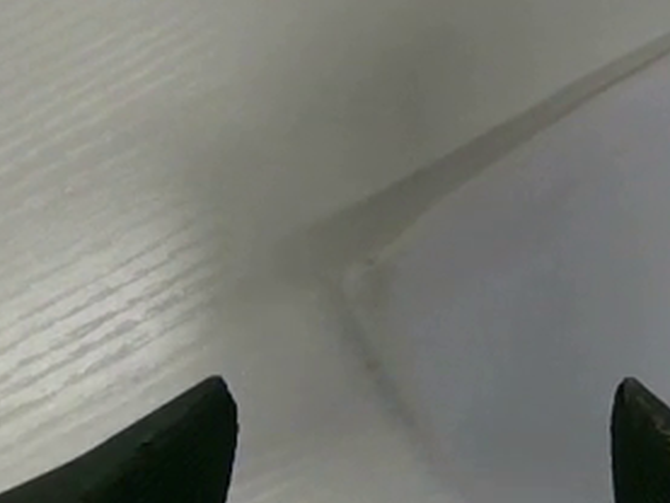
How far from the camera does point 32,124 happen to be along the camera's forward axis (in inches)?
8.16

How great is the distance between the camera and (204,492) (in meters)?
0.137

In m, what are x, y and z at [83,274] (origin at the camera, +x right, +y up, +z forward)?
(-0.053, -0.005, 0.211)

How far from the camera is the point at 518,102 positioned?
0.676 ft

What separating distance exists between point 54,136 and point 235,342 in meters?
0.057

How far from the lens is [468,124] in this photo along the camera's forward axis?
8.14 inches

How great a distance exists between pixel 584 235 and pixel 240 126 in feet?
0.259

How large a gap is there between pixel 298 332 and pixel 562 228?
6.3 centimetres

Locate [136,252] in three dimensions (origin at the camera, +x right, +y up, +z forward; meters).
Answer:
(-0.042, 0.000, 0.211)

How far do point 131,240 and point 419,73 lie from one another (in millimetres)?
71

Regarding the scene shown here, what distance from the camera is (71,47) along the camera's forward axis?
0.205 metres

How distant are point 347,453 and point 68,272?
0.237ft

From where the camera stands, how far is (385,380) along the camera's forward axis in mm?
214

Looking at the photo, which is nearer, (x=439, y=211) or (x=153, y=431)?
(x=153, y=431)

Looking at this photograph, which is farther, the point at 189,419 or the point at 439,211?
the point at 439,211

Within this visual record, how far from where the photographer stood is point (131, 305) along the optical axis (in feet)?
0.696

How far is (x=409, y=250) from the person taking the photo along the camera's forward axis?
8.27 inches

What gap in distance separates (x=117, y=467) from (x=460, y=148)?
12.1 cm

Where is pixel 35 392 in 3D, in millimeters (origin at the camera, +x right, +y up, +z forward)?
(-64, -31, 215)

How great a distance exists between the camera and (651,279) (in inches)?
8.30
